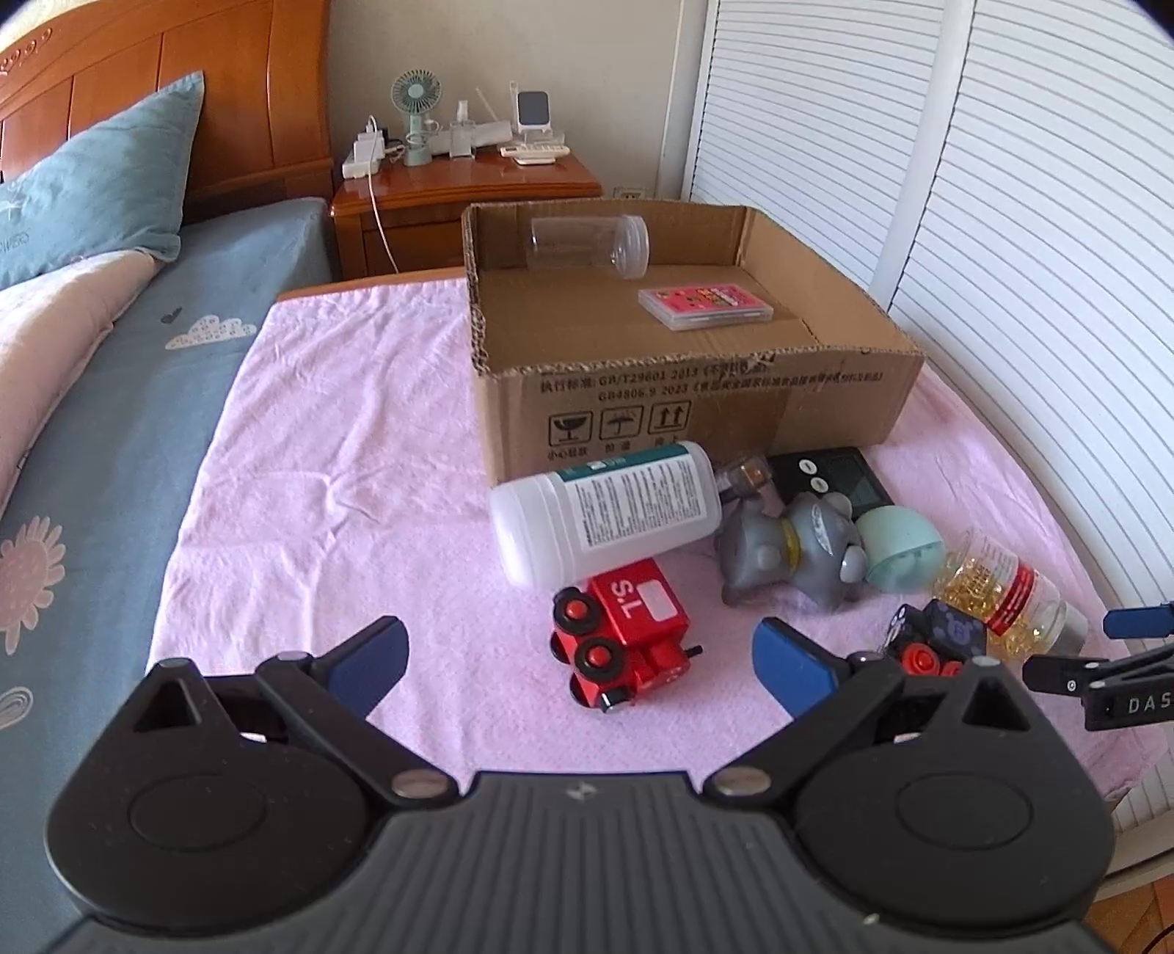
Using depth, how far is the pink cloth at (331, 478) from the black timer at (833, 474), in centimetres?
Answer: about 28.1cm
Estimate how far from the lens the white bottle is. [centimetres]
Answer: about 19.9cm
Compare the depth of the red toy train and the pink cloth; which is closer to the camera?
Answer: the red toy train
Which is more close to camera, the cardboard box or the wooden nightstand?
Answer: the cardboard box
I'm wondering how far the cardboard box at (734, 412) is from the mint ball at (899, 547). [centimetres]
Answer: about 11.0cm
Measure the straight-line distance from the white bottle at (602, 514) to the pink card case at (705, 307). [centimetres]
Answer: about 23.1cm
